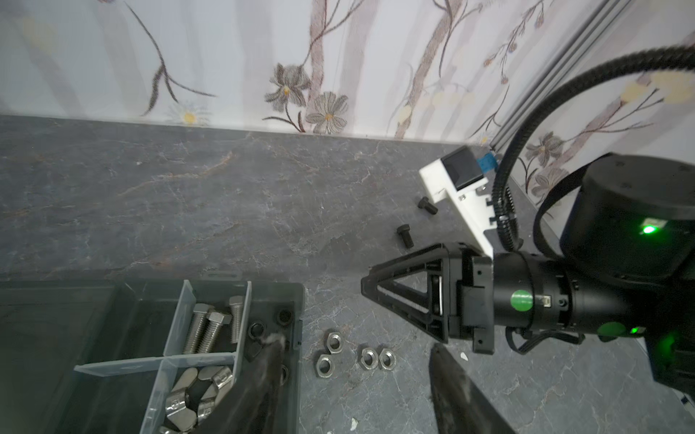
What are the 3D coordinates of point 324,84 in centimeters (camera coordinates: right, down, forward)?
(-6.7, -26.1, 52.2)

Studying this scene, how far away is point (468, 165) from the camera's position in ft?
0.656

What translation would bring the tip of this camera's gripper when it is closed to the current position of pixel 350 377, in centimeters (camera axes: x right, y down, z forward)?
(-0.6, 14.6, 21.8)

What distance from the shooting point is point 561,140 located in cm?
67.4

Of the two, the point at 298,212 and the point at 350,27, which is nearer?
the point at 298,212

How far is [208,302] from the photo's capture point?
1.005 feet

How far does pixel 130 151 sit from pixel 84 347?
303 millimetres

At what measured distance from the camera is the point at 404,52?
525 mm

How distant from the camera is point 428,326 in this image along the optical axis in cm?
19.4

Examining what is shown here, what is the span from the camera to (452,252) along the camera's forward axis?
0.610 feet

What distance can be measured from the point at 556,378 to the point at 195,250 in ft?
1.948

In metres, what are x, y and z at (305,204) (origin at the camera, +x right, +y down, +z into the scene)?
(-0.092, -0.016, 0.444)

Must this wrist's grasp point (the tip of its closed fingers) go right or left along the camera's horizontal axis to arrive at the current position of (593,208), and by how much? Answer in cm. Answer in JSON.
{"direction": "right", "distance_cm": 14.7}

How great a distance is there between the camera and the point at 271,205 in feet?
1.386

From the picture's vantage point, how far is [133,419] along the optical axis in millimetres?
237

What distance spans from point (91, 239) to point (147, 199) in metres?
0.079

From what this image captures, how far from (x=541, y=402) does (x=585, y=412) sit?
0.268 feet

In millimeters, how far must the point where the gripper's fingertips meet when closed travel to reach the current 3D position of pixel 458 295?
115

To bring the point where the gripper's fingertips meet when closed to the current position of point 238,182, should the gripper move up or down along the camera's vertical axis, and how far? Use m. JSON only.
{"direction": "up", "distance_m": 0.104}

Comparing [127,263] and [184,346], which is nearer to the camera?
[184,346]

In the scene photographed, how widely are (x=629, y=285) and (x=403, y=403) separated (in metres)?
0.272

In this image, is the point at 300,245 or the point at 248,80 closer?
the point at 300,245

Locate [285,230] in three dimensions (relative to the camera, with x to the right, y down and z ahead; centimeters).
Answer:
(-11.6, 2.6, 40.3)

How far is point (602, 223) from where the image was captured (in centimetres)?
14.5

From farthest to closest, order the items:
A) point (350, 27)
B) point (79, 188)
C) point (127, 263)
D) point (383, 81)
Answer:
point (383, 81) → point (350, 27) → point (79, 188) → point (127, 263)

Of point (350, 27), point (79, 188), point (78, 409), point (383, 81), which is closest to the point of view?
point (78, 409)

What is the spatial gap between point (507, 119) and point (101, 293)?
0.998 meters
